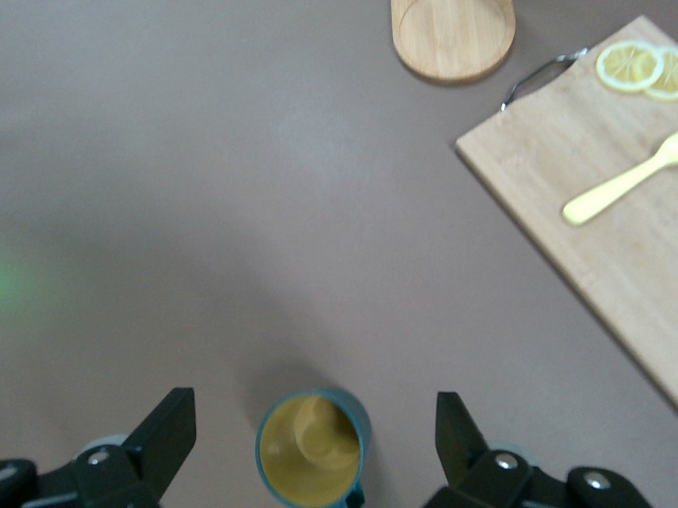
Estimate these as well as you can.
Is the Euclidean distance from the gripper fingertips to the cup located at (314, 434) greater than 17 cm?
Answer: yes
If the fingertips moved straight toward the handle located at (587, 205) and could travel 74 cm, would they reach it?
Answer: yes
